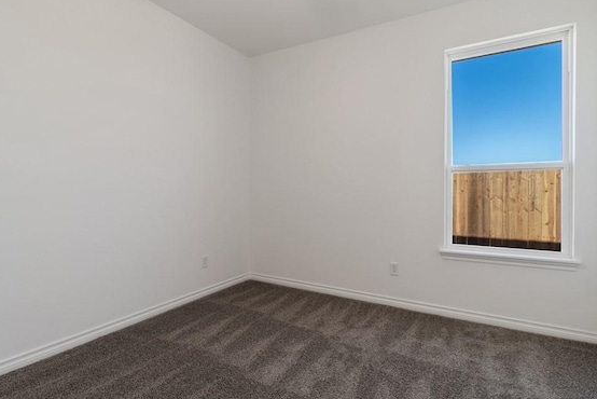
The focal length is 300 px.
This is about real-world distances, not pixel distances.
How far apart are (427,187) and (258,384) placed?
2.13 meters

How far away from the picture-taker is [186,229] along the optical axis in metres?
2.97

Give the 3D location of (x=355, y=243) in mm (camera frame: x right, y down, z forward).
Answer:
(582, 454, 3135)

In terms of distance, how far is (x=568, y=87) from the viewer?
2.38 m

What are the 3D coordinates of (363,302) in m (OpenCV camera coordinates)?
(0.65, 1.04, 3.05)

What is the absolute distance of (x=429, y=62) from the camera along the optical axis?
276 centimetres

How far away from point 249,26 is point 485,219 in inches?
114

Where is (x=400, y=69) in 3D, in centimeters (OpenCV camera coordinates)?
(96, -123, 287)

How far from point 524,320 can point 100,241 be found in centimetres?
340

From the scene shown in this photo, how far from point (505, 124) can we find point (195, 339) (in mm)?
3074

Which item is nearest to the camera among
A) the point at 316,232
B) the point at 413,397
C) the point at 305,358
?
the point at 413,397

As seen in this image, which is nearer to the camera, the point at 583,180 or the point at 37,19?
the point at 37,19

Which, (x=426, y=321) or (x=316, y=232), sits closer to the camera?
(x=426, y=321)

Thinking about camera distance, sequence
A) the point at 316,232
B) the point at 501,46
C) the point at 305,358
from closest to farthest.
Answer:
the point at 305,358 → the point at 501,46 → the point at 316,232

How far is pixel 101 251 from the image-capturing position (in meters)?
2.25

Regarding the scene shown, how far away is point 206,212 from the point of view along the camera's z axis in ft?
10.5

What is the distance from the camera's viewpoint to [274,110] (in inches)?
141

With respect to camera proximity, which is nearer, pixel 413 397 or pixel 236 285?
pixel 413 397

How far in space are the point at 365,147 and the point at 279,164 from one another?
1052 millimetres

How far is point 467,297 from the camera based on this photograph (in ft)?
8.75

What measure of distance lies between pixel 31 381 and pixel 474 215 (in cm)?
343

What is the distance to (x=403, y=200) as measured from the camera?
289cm

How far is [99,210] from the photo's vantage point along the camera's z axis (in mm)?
2235
